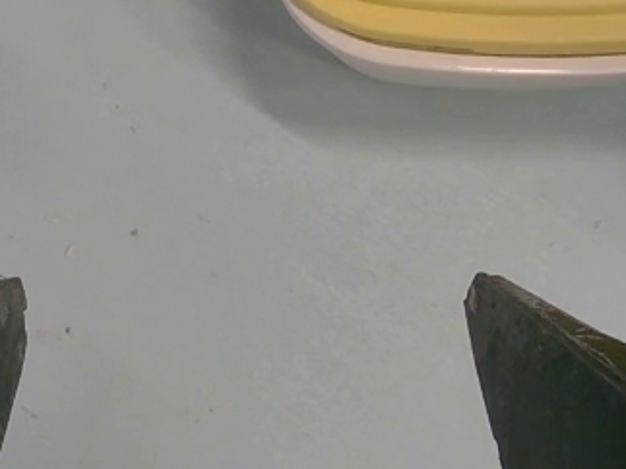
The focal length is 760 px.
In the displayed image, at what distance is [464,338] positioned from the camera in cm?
37.1

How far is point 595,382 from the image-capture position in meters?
0.098

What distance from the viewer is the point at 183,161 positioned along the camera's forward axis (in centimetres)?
39.0

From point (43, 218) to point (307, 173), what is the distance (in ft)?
0.456

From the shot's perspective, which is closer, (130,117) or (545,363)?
(545,363)

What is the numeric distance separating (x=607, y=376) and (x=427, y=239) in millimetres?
283

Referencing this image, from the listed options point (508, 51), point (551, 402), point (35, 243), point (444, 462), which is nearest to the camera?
point (551, 402)

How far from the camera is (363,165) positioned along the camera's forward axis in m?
0.388

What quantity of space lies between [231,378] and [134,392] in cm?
4.8

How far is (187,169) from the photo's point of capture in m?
0.389

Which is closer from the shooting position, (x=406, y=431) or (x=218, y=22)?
(x=406, y=431)

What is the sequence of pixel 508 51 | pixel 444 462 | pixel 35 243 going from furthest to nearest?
1. pixel 35 243
2. pixel 444 462
3. pixel 508 51

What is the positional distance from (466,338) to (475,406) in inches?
1.24

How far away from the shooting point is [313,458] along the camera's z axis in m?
0.361

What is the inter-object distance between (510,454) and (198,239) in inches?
10.59

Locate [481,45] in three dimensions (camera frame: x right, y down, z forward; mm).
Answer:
(68, -77, 311)

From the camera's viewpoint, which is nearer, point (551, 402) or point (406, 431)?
point (551, 402)

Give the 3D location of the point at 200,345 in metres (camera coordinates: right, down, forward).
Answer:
(-0.056, 0.054, 0.372)

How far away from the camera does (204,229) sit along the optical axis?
38.3 centimetres

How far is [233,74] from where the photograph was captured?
0.399 meters

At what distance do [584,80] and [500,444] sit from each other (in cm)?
22.6

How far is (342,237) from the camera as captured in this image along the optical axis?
381mm

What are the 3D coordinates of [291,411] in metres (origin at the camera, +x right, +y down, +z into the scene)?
(-0.011, 0.084, 0.365)
